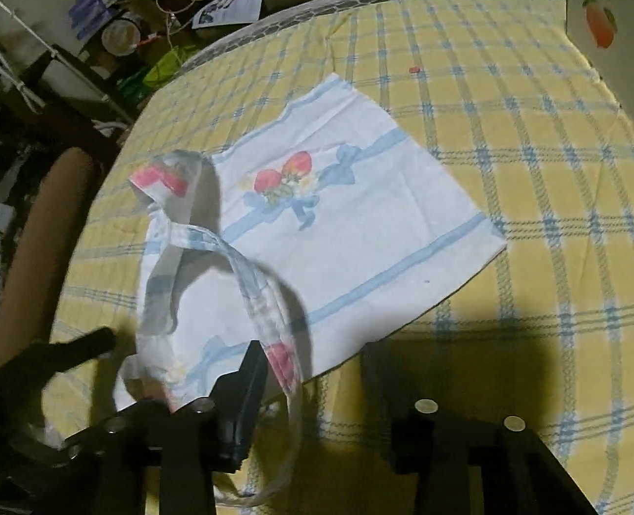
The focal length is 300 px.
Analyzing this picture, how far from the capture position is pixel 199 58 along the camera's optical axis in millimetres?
416

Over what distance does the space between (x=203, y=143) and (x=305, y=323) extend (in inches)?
8.07

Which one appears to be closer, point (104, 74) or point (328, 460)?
point (328, 460)

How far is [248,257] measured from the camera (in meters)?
0.168

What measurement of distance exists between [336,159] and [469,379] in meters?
0.137

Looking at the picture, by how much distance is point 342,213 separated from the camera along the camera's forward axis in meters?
0.156

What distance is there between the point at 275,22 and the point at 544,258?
463 mm

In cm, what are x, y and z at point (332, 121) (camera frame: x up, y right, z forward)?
(9.1, 1.0, 18.7)

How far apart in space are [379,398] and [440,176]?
114 mm

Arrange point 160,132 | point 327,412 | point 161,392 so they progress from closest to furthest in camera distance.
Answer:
1. point 327,412
2. point 161,392
3. point 160,132

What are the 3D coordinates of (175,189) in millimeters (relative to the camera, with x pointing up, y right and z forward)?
(38, -78, 151)

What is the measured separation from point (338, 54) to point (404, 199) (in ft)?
0.609

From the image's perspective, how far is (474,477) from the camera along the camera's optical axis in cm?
8.5

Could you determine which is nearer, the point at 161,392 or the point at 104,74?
the point at 161,392

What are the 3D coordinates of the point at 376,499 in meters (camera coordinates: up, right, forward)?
(-0.102, 0.026, 0.096)

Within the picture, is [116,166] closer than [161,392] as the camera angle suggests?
No

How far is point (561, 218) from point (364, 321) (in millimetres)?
112

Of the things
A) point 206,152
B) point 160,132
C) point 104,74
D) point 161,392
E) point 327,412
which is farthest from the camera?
point 104,74

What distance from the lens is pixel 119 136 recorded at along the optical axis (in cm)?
92.5

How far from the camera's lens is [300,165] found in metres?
0.181

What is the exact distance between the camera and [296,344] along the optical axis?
136 mm

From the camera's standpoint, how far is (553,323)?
98 mm

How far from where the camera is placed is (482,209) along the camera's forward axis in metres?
0.131
